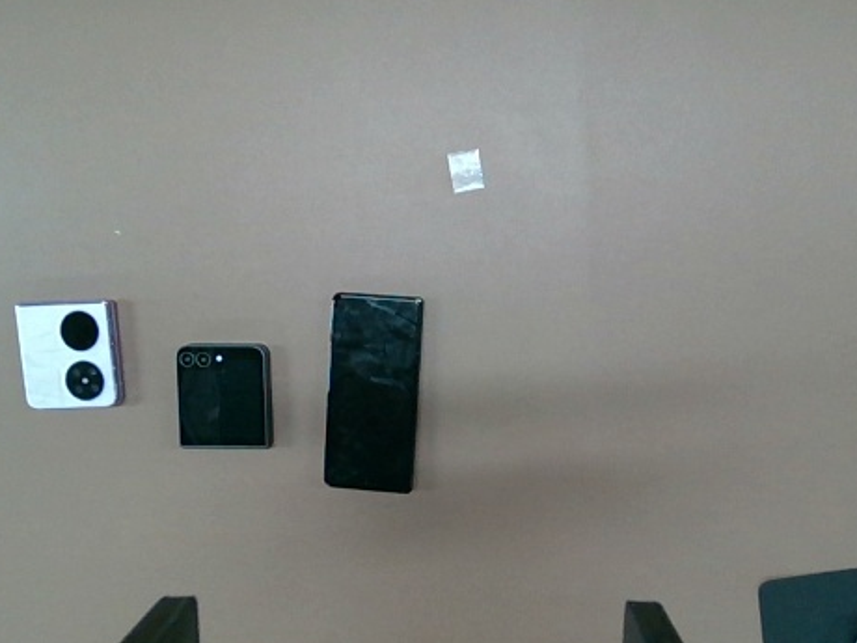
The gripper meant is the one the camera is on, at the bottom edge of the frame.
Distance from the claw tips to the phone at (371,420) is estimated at 40 cm.
